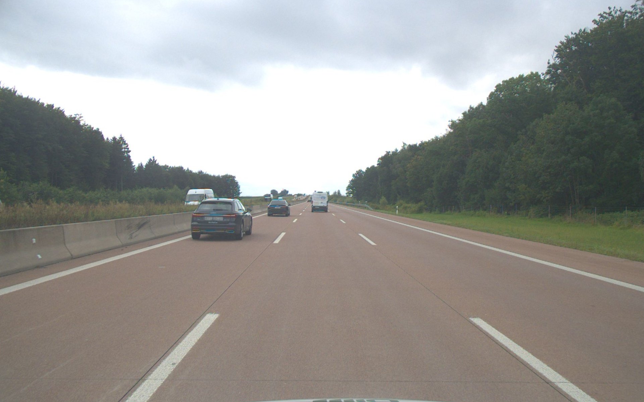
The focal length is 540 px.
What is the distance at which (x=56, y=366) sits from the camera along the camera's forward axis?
196 inches

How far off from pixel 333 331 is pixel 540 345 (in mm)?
2298

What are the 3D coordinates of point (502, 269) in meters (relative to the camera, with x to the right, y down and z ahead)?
(4.11, 1.49, 12.30)

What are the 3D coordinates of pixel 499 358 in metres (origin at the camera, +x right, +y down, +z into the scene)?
(1.78, 1.51, 5.43)

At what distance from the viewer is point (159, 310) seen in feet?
24.7

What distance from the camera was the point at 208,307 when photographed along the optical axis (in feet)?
25.0

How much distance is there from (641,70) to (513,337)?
73.4 metres

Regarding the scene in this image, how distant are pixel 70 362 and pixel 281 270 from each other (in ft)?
22.7

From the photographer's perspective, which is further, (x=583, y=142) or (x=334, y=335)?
(x=583, y=142)

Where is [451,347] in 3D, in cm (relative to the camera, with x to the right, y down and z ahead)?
(138, 148, 576)

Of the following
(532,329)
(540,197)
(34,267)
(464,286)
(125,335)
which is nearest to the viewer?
(125,335)

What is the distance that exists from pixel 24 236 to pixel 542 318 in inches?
402

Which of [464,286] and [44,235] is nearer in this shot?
[464,286]

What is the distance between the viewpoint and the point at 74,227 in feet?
45.6

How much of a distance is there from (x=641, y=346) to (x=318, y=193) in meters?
59.7

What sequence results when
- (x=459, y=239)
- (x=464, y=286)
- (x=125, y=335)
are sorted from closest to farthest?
(x=125, y=335), (x=464, y=286), (x=459, y=239)

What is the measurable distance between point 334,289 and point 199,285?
241 centimetres

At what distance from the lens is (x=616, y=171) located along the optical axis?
5982 centimetres

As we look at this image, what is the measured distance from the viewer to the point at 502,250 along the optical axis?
17373 mm

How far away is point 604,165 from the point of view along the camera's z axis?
60224 mm

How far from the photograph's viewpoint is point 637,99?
6773 centimetres

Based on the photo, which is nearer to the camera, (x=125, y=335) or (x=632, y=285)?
(x=125, y=335)

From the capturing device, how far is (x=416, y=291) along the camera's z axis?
940 cm
